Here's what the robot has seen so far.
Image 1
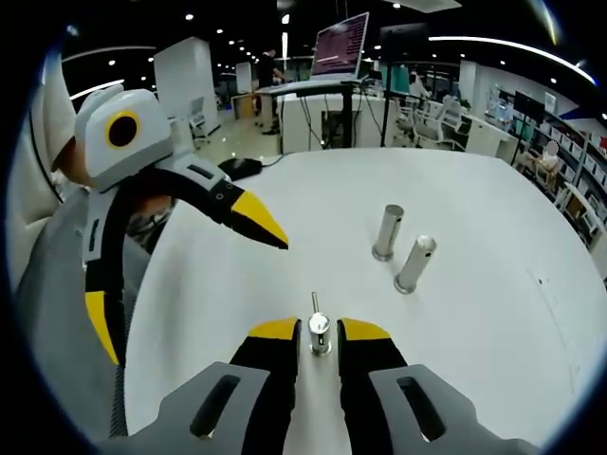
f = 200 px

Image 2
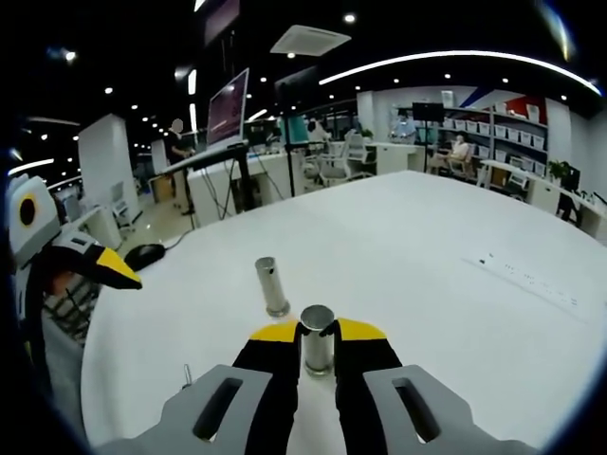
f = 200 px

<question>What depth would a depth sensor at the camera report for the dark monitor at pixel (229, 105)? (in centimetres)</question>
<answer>52.6</answer>
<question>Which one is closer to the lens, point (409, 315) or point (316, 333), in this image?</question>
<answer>point (316, 333)</answer>
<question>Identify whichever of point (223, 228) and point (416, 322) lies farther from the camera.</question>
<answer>point (223, 228)</answer>
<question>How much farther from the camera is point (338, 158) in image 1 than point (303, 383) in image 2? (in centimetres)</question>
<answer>30.0</answer>
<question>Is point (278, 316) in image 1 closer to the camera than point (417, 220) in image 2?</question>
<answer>Yes.</answer>
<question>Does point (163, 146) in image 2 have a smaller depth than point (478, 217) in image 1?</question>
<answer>No.</answer>
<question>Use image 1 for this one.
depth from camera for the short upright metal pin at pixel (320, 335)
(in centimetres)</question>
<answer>10.7</answer>
